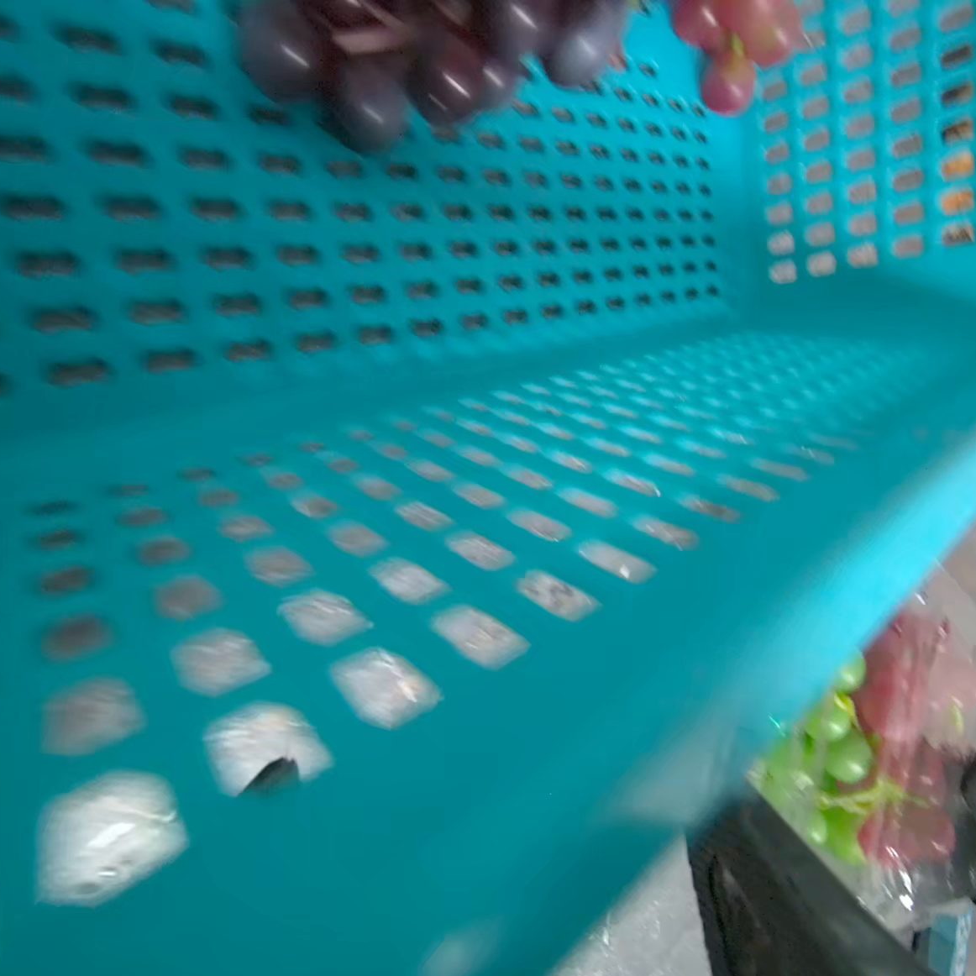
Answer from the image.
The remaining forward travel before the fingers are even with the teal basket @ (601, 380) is 10 cm.
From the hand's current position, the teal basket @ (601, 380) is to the right.
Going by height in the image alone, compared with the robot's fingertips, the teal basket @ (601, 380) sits higher.
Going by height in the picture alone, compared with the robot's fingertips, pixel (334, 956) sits lower.
